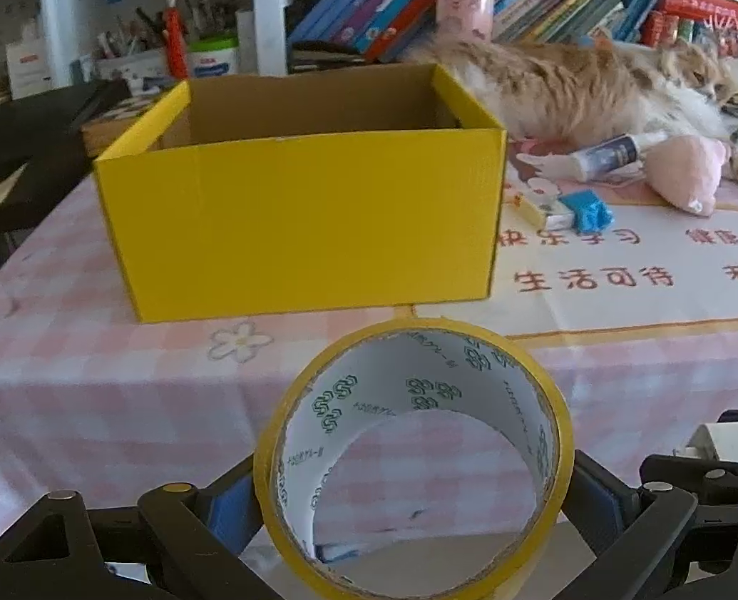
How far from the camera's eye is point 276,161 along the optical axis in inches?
10.88

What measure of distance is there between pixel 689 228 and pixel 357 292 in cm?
33.3

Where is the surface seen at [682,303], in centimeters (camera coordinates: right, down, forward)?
(22.7, 0.0, 34.0)

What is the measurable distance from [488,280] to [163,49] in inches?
31.50

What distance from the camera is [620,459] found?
34.2cm

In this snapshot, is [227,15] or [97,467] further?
[227,15]

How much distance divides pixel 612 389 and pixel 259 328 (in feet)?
0.728

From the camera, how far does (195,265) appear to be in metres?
0.310

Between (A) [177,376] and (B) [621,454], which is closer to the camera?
(A) [177,376]

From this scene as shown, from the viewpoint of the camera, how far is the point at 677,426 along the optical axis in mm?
325

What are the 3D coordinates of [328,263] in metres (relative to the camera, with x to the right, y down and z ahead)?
(-0.024, -0.022, 0.317)

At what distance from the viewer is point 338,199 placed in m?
0.293

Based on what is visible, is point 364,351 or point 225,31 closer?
point 364,351

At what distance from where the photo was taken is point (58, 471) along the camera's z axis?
34.6 centimetres

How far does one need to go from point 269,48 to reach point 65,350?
0.573 meters

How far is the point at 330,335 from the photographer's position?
1.051 feet

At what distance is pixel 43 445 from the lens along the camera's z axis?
12.89 inches

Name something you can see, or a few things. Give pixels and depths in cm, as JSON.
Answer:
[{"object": "table", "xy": [60, 379], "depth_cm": 29.4}]
